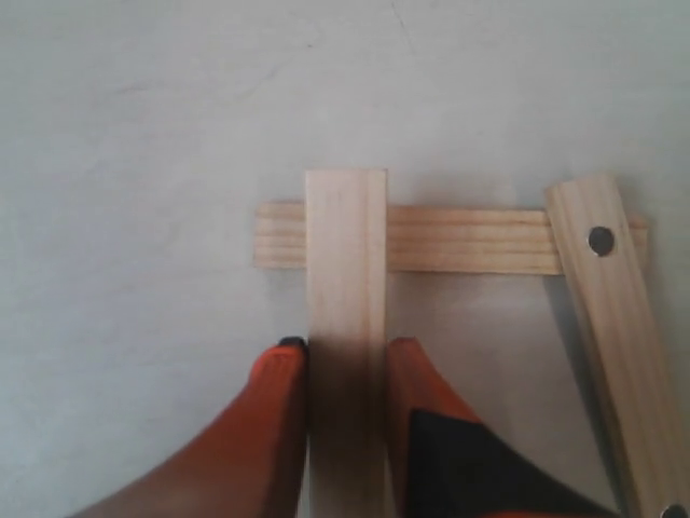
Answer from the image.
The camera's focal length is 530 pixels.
true distance the cross slat at (464, 239) to the holed slat at (615, 324):
1.7 in
depth to the surface at (188, 386):
5.5 in
estimated depth of the cross slat at (464, 239):
5.7 in
